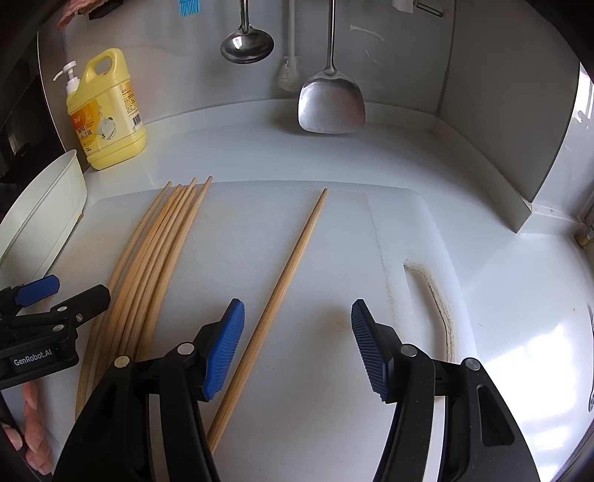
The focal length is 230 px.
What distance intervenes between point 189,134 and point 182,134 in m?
0.018

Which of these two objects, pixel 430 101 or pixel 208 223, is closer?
pixel 208 223

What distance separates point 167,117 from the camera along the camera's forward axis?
31.5 cm

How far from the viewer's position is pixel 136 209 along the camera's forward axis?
18.9cm

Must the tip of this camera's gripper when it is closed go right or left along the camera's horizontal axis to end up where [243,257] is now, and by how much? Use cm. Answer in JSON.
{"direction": "left", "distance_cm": 3.8}

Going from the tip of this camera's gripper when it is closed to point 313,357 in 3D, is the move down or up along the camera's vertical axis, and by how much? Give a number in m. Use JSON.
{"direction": "down", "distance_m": 0.018}

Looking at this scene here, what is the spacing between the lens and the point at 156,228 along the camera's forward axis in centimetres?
16.2

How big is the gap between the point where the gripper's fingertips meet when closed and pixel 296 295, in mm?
12

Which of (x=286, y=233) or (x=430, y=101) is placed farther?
(x=430, y=101)

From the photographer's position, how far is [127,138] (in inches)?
10.54

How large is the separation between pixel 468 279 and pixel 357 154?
0.194 meters

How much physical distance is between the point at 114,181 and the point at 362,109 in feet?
1.258

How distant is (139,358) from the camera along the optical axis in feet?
0.332

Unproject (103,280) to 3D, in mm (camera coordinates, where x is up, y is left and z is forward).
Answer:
(-23, 162, 137)

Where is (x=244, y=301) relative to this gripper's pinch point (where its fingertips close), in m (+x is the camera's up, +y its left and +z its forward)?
(0.007, 0.033, 0.001)

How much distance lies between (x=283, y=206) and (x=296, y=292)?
3.05 inches

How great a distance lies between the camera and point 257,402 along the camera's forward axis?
0.312 ft

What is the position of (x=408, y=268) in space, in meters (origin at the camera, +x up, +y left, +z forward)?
(-0.011, -0.076, 0.146)

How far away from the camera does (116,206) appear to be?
19.8 centimetres

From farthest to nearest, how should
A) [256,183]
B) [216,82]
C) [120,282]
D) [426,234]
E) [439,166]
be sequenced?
1. [216,82]
2. [439,166]
3. [256,183]
4. [426,234]
5. [120,282]

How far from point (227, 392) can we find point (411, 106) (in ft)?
1.552

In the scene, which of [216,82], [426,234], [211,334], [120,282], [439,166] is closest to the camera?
[211,334]

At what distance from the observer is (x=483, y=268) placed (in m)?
0.154

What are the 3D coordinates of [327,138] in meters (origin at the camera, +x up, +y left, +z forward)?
(0.160, -0.040, 0.290)

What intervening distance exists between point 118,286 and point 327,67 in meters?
0.344

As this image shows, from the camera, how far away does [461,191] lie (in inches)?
8.82
